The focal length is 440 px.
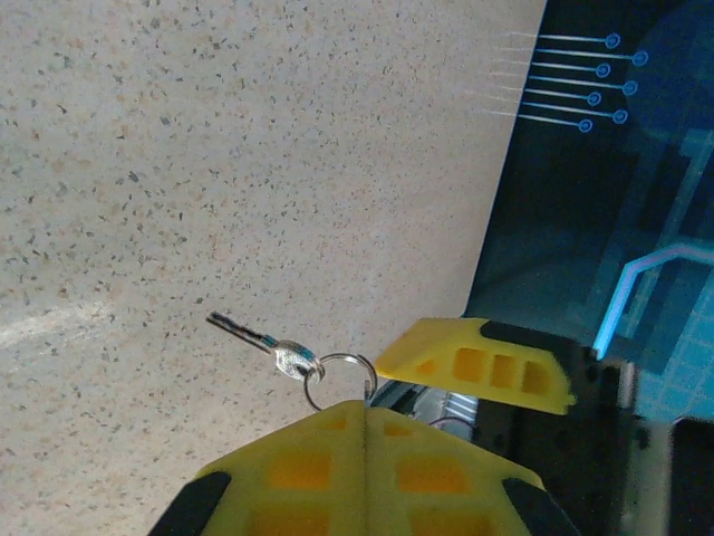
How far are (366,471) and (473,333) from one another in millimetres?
89

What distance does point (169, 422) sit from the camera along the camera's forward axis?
23.3cm

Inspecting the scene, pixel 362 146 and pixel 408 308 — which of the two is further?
pixel 408 308

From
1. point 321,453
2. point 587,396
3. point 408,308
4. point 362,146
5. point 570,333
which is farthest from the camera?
point 570,333

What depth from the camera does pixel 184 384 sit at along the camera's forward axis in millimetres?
234

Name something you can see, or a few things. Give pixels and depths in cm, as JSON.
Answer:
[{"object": "key", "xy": [257, 341], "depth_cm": 27.5}]

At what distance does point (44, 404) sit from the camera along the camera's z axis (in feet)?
0.563

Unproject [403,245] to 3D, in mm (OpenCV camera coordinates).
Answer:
(45, -22, 424)

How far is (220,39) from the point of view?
187 millimetres

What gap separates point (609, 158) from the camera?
1.998ft

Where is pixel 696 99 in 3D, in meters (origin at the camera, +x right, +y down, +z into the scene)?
(0.432, -0.213, 0.547)

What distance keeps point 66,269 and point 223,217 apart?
0.076m

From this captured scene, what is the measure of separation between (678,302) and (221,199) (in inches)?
25.68

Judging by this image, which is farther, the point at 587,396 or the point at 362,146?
the point at 362,146

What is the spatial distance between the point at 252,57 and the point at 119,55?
0.215 feet

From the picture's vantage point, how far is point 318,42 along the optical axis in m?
0.237

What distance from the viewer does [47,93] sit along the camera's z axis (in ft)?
0.459

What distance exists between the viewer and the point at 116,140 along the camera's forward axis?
0.535 ft
